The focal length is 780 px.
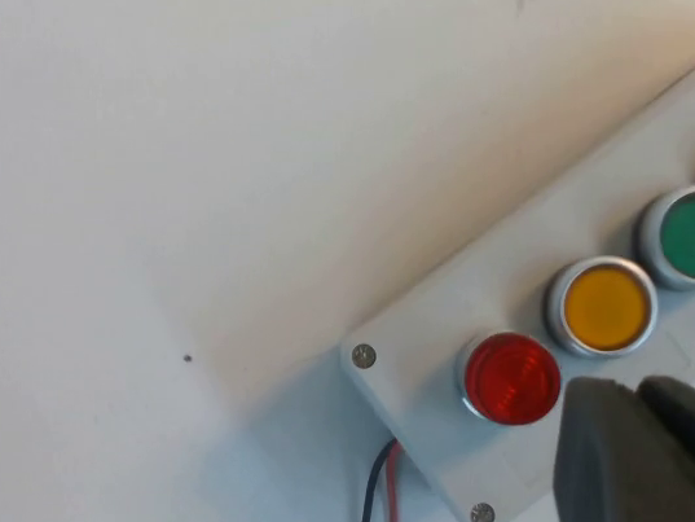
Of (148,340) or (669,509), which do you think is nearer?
(669,509)

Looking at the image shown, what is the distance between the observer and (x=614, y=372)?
236mm

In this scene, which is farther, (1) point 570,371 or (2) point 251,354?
(2) point 251,354

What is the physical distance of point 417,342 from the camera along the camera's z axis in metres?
0.235

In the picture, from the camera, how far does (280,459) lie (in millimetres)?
302

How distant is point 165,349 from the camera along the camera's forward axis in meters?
0.306

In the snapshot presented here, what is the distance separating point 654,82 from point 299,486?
0.210 m

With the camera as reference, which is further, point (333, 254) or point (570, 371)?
point (333, 254)

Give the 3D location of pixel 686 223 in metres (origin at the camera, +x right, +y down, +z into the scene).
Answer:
(0.095, -0.010, 0.226)

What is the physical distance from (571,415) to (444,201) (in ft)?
0.662

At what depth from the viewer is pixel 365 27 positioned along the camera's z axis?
31.5 cm

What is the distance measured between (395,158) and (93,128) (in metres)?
0.120

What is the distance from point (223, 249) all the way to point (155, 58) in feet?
0.264

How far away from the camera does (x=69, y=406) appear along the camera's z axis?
0.304m

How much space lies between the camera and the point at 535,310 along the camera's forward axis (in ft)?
0.773

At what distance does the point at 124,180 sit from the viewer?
311 millimetres

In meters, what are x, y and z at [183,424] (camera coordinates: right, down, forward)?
(-0.064, 0.064, 0.303)

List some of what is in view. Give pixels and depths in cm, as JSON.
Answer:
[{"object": "button switch", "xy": [513, 377], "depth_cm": 21.8}]
